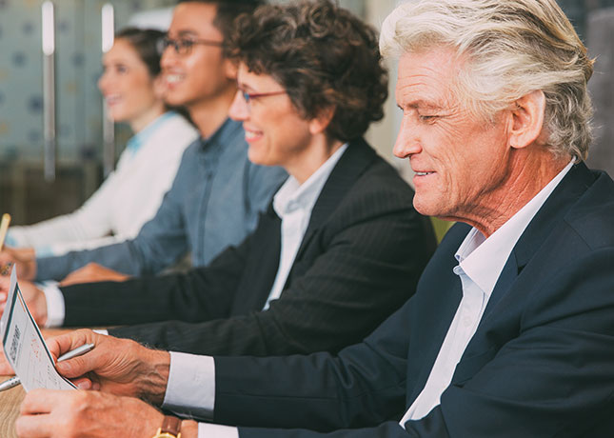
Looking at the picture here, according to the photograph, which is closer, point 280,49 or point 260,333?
point 260,333

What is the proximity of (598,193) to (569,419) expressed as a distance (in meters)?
0.31

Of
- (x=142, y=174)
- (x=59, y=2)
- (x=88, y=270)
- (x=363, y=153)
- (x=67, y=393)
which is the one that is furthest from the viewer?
(x=59, y=2)

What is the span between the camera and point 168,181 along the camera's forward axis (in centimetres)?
326

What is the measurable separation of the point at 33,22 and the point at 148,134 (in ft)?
7.25

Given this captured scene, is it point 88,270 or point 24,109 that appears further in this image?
point 24,109

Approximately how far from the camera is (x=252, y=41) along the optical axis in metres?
1.98

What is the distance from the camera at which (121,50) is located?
3666mm

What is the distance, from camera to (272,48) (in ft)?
6.41

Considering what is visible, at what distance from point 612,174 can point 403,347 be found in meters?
2.00

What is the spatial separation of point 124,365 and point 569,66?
0.81m

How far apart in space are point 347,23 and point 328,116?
0.24m

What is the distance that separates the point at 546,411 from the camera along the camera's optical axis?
95 centimetres

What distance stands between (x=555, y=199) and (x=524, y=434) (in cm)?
32

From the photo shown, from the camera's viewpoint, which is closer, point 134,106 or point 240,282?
point 240,282

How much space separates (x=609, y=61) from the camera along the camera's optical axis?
3006 mm

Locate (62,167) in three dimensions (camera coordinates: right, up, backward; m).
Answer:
(-1.64, 0.35, -5.42)

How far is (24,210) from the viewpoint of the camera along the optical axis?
562 centimetres

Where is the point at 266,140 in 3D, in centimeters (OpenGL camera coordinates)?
(-10, 19, -200)

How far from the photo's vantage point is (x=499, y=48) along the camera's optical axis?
3.59ft

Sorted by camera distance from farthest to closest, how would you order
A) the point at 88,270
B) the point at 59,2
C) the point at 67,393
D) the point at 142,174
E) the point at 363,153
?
the point at 59,2 → the point at 142,174 → the point at 88,270 → the point at 363,153 → the point at 67,393

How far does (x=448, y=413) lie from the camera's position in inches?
39.8

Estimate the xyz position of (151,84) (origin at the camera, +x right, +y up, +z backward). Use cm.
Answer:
(-70, 60, -362)
